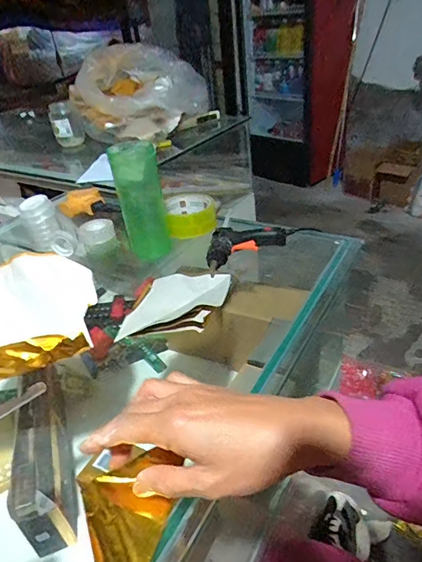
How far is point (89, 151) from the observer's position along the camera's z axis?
115.5 cm

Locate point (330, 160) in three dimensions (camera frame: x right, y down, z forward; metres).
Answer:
(0.722, -0.729, 2.504)

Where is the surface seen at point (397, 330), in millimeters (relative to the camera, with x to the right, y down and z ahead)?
(742, 196, 1646)

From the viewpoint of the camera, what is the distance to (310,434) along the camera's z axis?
25.5 cm

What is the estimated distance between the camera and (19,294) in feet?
1.589

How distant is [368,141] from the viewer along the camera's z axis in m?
2.481

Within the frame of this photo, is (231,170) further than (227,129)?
Yes

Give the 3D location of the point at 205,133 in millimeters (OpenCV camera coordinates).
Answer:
(-16, -429, 1203)

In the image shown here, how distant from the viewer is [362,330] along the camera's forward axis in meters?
1.646

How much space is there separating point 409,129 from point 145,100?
1617 millimetres

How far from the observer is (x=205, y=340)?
70.7 cm

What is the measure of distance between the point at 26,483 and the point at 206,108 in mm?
1001

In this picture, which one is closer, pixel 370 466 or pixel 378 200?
pixel 370 466

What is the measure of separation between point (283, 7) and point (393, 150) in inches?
33.72

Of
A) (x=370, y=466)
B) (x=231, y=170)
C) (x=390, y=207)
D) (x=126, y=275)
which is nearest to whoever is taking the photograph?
(x=370, y=466)

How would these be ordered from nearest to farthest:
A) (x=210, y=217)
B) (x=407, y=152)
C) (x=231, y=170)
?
1. (x=210, y=217)
2. (x=231, y=170)
3. (x=407, y=152)

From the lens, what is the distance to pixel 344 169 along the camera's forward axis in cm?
255.7

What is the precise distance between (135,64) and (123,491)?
1.216m

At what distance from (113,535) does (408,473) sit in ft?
0.649

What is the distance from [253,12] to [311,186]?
3.537ft

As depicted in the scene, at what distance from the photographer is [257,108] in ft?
8.278

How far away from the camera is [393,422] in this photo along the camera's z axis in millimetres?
275

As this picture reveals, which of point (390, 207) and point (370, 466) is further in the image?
point (390, 207)
